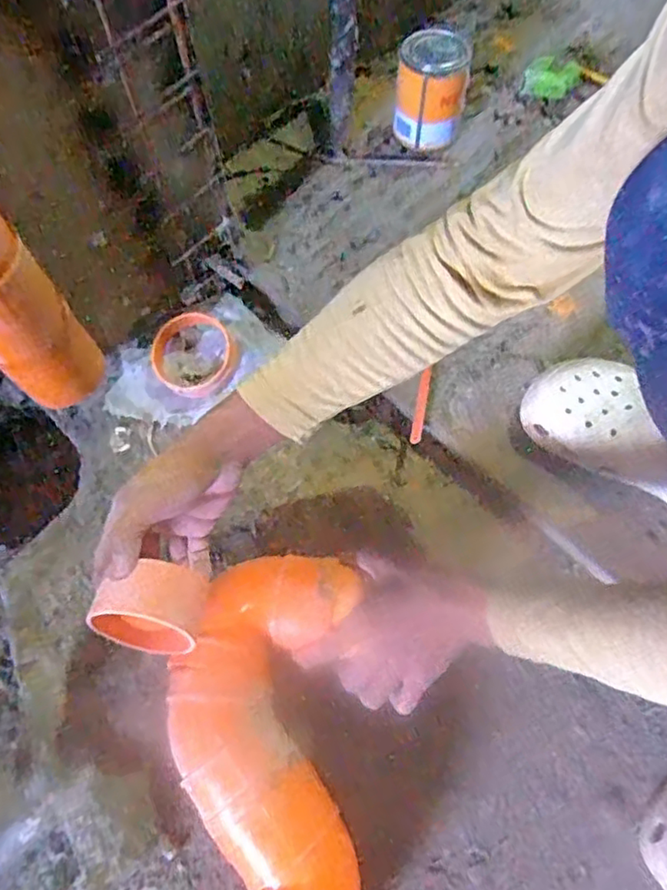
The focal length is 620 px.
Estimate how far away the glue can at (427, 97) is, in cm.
75.2
